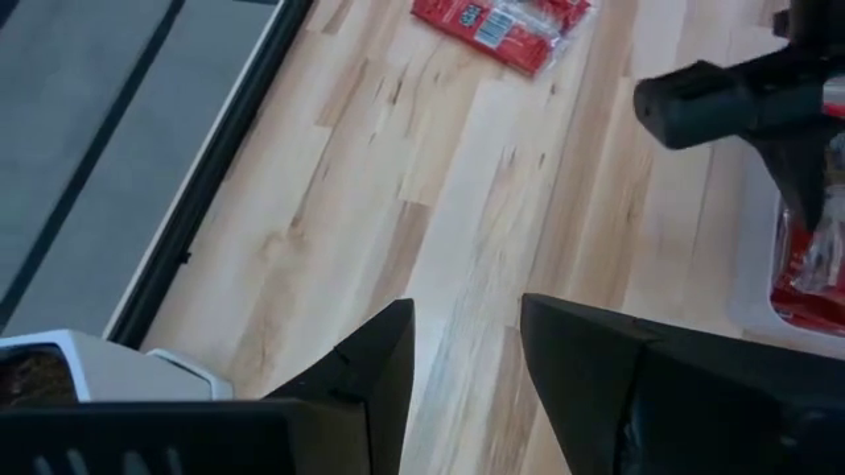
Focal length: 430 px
### What's the left-right separation from the fingertips to the loose bag located at <499, 24>? Roughly is fine.
right 0.06 m

### Up-down offset from the TCP line to the loose bag located at <499, 24>, per the wrist camera? Roughly is fine.
up 0.12 m

### I'd like the distance from the camera to the loose bag located at <499, 24>. Roughly is fine.
0.44 m

